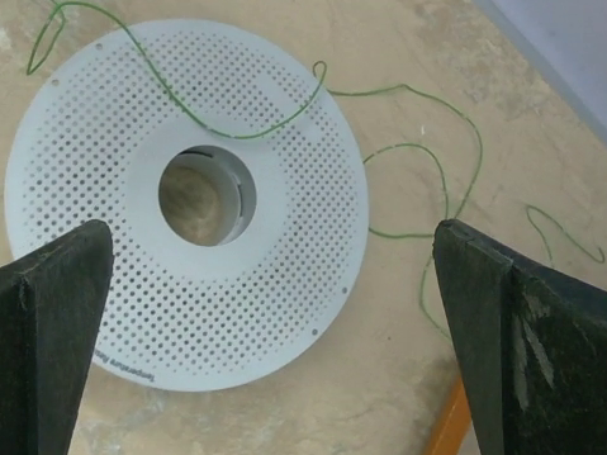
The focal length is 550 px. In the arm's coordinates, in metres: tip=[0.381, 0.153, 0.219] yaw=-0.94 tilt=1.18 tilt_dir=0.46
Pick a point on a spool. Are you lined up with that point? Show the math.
Spool: at (233, 285)
Spot straight below the gripper: (164, 267)
Offset right in the picture ≈ 0.037 m
Offset up in the picture ≈ -0.009 m
Picture right, in the arm's axes = (cos(yaw), sin(yaw)) = (cos(-0.94), sin(-0.94)) = (0.590, -0.808)
Picture up, in the arm's axes = (-sin(yaw), cos(yaw)) = (0.808, 0.590)
Move = offset right × picture right + offset up × picture up = 0.037 × (0.590, -0.808) + (-0.009) × (0.808, 0.590) = (0.015, -0.035) m
Goal = tip + move = (0.381, 0.153) + (0.015, -0.035) = (0.396, 0.118) m
Length of the move = √(0.015² + (-0.035)²) = 0.038 m
Lined up (within 0.02 m)? 0.038 ≥ 0.02, so no
